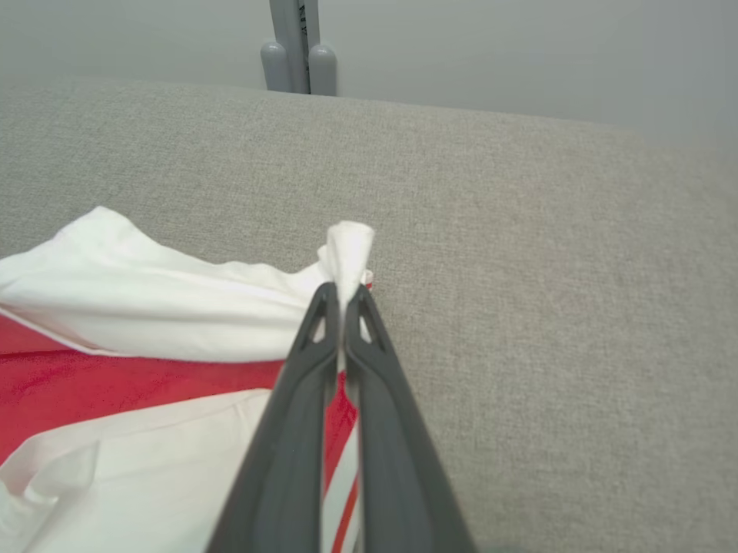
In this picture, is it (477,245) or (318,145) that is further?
(318,145)

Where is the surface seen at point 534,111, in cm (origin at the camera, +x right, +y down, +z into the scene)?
(23.8, -23.8, 54.7)

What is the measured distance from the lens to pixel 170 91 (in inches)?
11.05

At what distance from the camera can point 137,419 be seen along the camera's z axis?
0.15m

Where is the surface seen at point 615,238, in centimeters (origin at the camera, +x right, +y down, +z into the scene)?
(14.4, -2.2, 22.5)

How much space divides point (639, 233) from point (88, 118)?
38.2cm

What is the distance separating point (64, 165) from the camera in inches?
9.12

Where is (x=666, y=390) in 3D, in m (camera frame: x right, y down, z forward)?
(0.142, 0.055, 0.184)

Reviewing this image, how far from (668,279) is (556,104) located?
1.345 ft

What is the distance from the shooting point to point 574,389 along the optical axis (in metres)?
0.18

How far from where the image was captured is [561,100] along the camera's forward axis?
1.722 ft

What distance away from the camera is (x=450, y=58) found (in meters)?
0.50

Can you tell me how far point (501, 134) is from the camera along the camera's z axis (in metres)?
0.27

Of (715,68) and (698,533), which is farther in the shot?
(715,68)

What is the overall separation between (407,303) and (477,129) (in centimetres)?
15.3

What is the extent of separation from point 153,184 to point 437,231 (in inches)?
6.94

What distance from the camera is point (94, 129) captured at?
25.3 centimetres

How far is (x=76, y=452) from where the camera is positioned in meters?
0.14

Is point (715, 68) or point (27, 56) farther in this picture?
point (27, 56)

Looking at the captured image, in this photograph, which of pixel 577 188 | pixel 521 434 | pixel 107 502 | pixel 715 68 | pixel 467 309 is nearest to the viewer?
pixel 107 502

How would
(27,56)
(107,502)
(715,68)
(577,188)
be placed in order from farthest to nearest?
(27,56) > (715,68) > (577,188) > (107,502)

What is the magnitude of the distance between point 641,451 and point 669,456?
0.044 feet

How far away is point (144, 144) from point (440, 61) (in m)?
0.41
